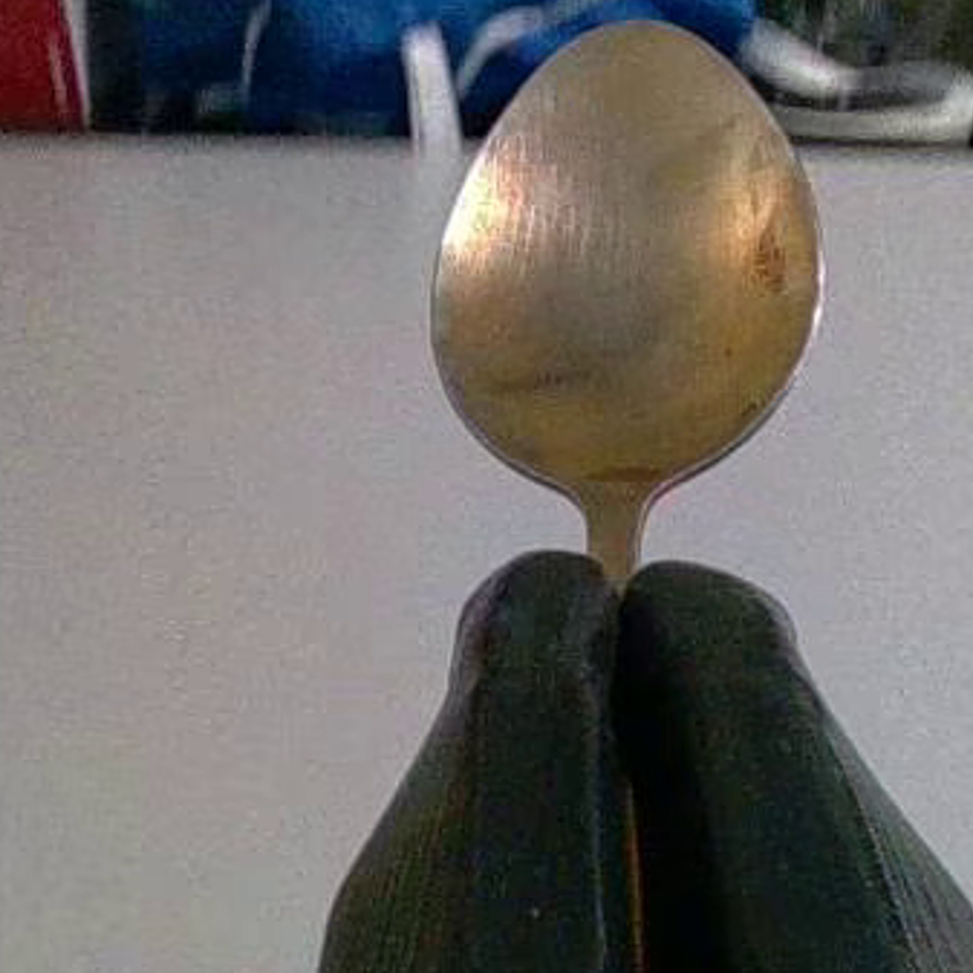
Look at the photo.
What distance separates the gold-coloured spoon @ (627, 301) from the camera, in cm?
In camera coordinates, the gold-coloured spoon @ (627, 301) has a depth of 13.1 cm.
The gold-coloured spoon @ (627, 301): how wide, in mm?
Edge to edge, the gold-coloured spoon @ (627, 301) spans 46 mm.
